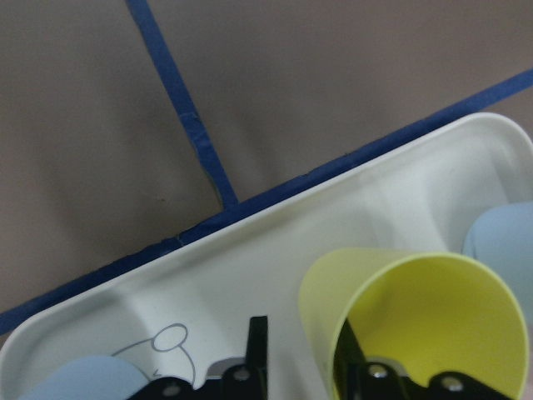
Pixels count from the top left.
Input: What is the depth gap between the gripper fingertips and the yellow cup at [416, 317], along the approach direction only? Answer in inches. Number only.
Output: 1.5
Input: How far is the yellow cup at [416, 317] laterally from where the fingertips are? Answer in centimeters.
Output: 6.4 right
